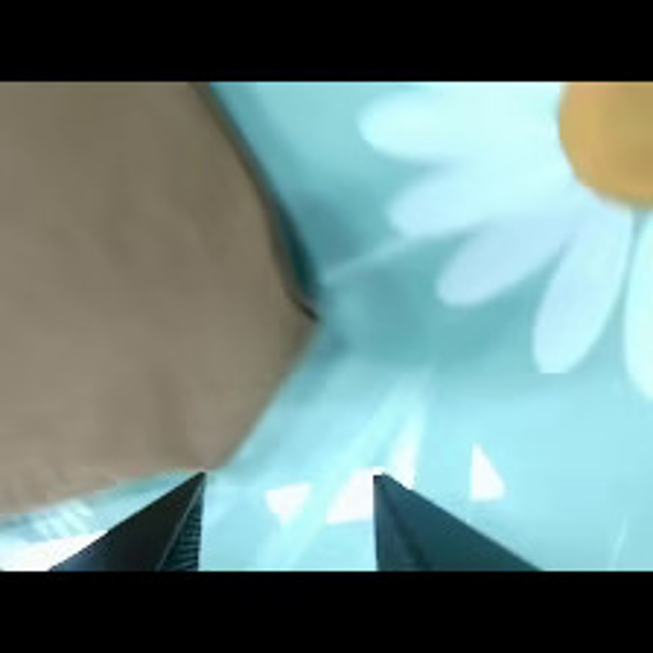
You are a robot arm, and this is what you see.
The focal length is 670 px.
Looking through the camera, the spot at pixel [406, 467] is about 21.0 cm away.
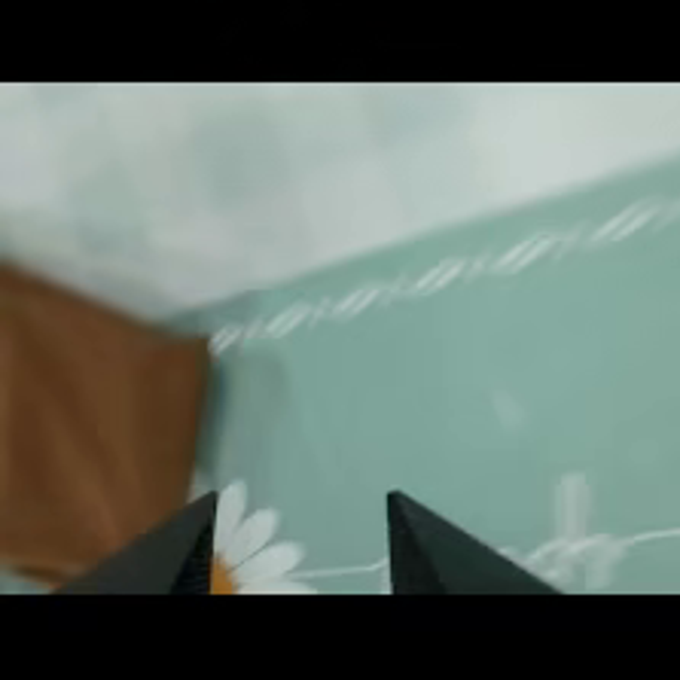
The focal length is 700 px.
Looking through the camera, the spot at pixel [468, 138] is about 28.2 cm away.
